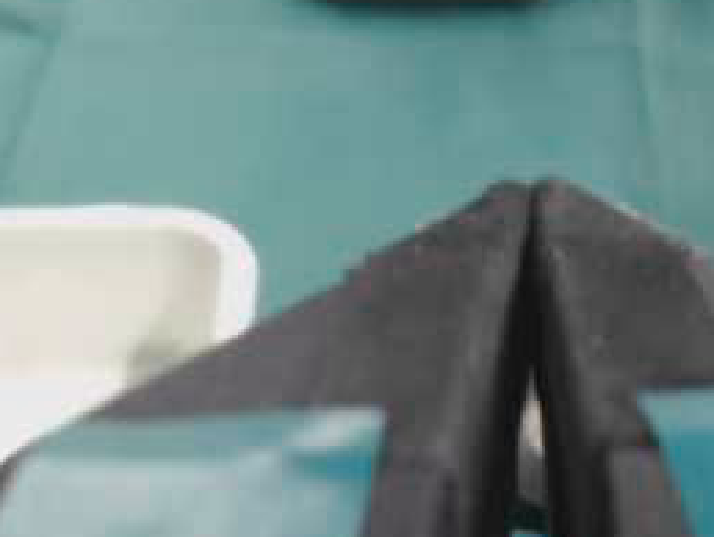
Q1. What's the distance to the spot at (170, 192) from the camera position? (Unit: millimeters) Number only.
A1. 635

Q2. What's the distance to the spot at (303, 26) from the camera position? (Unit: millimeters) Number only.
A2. 730

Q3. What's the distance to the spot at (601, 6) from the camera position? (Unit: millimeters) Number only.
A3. 744

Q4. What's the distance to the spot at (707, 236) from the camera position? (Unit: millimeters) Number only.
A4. 612

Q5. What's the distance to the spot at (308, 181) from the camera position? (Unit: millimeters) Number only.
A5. 640

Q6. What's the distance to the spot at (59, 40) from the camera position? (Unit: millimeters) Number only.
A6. 717

